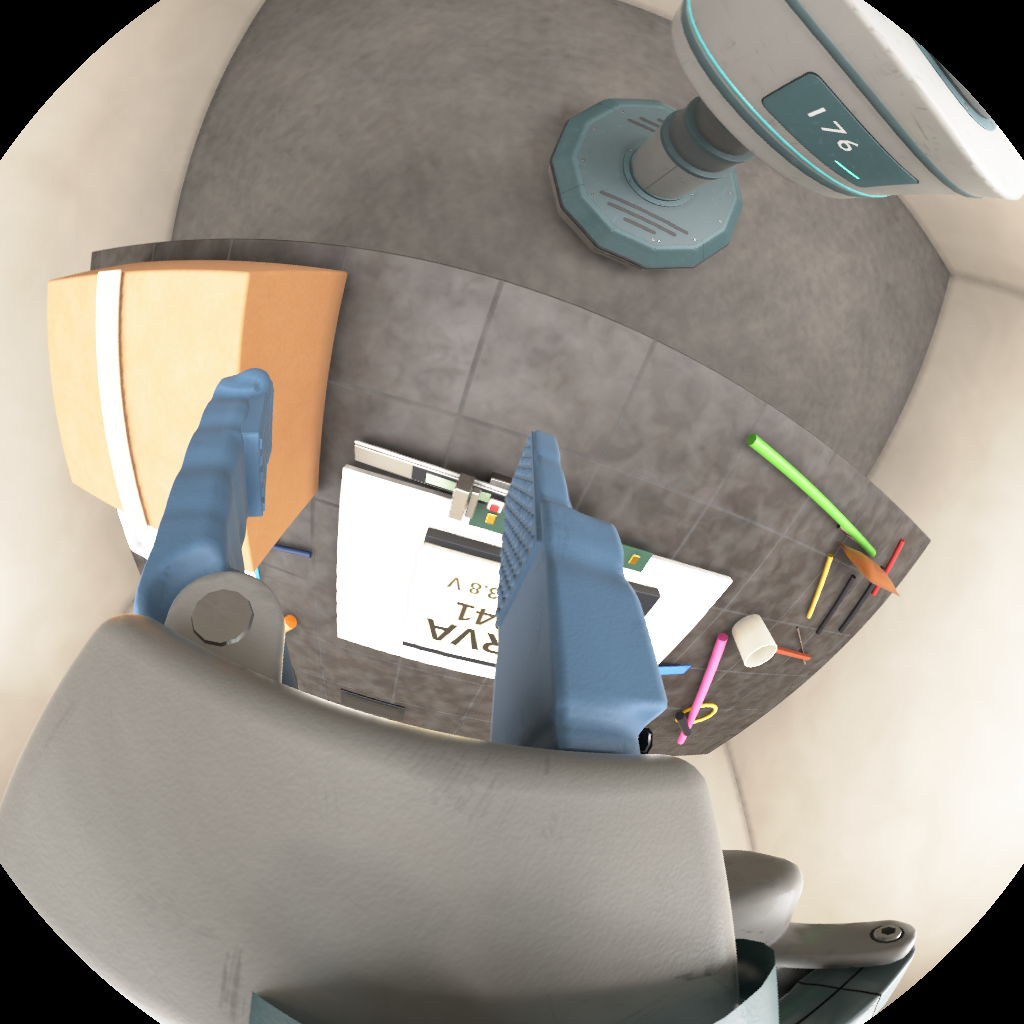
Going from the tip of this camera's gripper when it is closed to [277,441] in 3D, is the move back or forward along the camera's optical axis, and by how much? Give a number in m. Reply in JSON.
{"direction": "forward", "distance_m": 0.180}

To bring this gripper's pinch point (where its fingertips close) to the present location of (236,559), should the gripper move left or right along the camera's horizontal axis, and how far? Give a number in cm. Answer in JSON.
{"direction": "left", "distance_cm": 6.0}

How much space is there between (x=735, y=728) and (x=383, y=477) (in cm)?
127.0

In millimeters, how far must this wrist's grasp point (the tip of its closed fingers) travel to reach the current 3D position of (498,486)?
307

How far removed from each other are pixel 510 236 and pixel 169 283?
0.962 meters

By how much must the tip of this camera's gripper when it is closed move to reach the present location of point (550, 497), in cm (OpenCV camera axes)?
(0.8, 1.5, -4.8)

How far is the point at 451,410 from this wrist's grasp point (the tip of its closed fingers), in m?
0.305

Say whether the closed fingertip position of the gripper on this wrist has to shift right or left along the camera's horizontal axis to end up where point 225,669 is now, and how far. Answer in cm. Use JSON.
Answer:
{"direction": "left", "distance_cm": 3.2}

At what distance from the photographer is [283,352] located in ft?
0.903

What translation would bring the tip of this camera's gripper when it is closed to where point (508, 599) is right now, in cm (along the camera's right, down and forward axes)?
(-0.2, 4.0, -5.4)

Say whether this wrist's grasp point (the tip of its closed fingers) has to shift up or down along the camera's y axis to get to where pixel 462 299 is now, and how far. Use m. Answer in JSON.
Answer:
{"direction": "up", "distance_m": 0.208}

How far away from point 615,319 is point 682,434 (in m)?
0.751

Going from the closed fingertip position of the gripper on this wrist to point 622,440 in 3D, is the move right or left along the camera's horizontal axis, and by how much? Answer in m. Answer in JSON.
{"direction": "right", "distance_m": 0.133}

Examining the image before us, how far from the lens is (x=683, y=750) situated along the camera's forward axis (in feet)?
3.302

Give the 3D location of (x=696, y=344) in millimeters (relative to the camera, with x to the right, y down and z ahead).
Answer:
(589, -535, 1014)

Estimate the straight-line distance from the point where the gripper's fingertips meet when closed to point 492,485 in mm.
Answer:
304

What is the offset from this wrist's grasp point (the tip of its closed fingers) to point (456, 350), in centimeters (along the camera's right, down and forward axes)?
(-6.3, -15.9, 24.0)

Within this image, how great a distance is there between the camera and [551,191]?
0.786m

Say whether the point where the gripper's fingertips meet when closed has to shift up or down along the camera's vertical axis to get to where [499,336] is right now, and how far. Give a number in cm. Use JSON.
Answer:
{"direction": "up", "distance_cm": 17.1}

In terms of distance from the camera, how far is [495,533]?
0.498 metres
